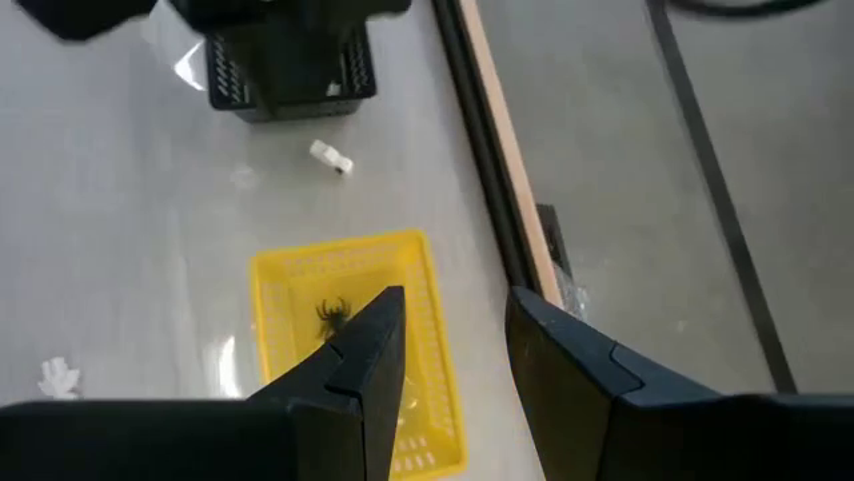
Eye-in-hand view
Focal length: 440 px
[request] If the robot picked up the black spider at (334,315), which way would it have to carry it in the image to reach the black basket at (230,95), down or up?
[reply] up
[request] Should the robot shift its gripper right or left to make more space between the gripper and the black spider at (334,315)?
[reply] right
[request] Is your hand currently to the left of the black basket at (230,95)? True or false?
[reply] false
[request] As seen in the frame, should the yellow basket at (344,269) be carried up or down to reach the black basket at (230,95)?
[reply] up
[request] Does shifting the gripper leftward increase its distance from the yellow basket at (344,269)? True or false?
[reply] false
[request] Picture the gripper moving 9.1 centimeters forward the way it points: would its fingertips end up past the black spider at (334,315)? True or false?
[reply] false
